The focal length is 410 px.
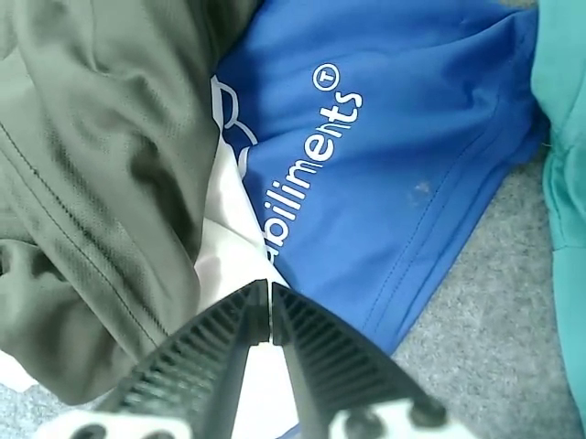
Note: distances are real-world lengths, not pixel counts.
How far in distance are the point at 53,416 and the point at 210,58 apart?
0.800 feet

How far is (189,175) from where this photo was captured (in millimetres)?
169

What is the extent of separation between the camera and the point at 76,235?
176 millimetres

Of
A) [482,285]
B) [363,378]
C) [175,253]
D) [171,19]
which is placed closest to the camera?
[363,378]

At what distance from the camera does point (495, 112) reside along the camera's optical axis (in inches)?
7.22

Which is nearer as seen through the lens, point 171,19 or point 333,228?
point 171,19

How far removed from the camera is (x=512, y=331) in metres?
0.206

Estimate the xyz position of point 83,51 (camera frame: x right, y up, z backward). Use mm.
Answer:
(-83, 68, -166)

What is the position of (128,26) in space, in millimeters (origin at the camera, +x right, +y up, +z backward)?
(-61, 73, -155)

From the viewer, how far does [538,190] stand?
19.5cm

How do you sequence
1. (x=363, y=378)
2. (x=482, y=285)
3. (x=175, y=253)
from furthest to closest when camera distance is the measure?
(x=482, y=285) → (x=175, y=253) → (x=363, y=378)

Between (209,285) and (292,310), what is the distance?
0.344 feet

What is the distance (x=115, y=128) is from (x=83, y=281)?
65 mm

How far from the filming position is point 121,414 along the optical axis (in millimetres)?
76

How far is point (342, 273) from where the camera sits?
0.214 m

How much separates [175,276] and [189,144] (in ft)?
0.197

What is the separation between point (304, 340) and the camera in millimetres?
102

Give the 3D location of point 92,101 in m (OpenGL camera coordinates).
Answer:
(-0.075, 0.045, -0.156)

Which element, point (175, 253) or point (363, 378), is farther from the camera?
point (175, 253)

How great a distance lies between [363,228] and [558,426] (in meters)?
0.141

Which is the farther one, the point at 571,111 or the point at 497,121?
the point at 497,121

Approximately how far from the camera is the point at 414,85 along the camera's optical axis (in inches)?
7.21

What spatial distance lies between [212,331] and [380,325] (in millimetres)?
129
